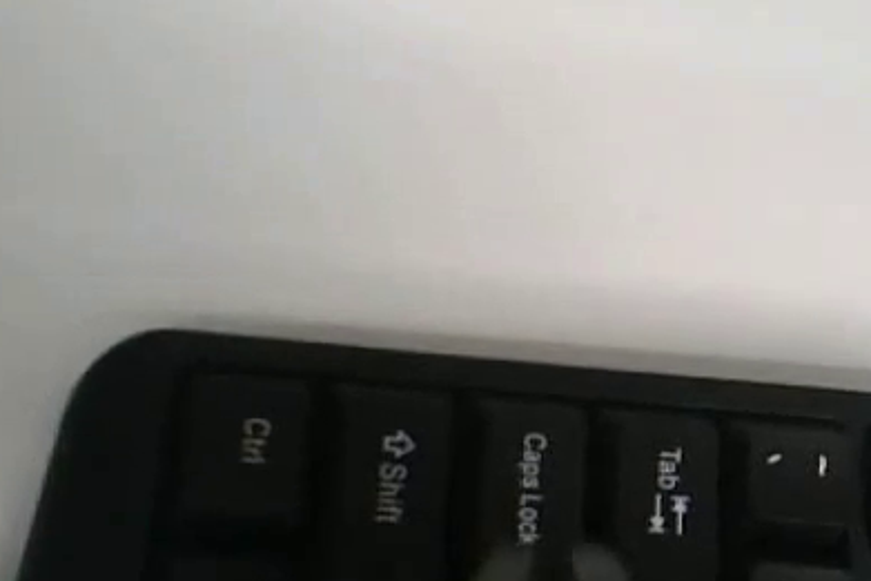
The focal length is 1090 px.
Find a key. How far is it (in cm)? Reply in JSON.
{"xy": [248, 424], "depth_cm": 14.6}
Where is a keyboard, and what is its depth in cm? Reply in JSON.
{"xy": [266, 513], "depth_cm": 14.2}
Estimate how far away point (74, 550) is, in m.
0.142
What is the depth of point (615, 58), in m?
0.191
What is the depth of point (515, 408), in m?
0.151
